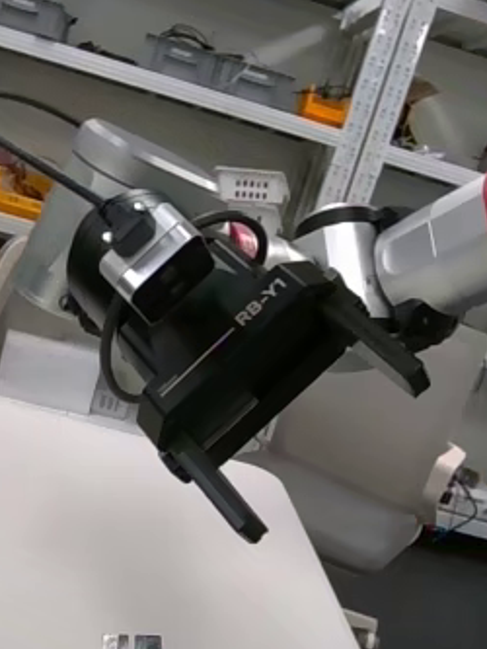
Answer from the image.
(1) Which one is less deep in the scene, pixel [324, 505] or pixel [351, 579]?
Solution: pixel [324, 505]
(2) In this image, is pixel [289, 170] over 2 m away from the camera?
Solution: yes
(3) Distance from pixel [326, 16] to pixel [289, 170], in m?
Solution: 0.63
